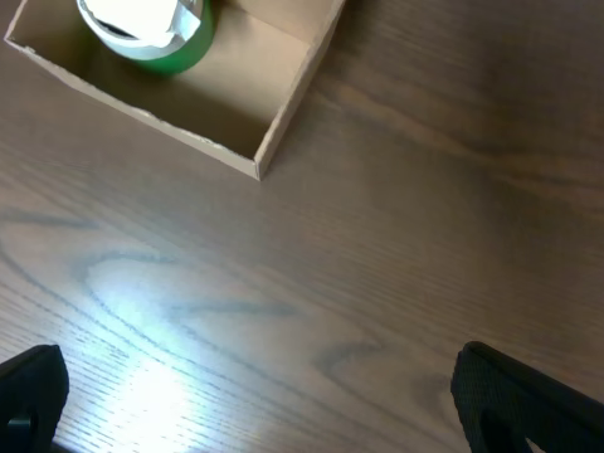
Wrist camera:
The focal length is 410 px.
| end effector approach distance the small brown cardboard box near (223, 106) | 12 inches |
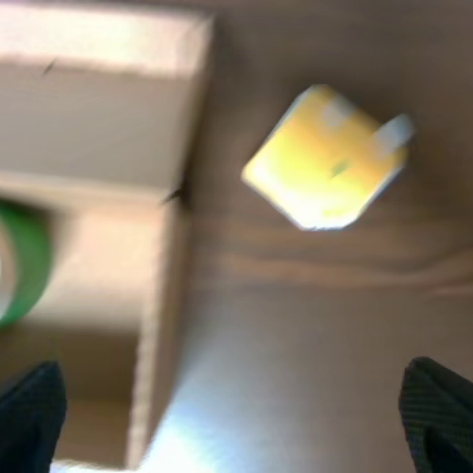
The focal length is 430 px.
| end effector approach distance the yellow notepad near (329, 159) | 9 inches |
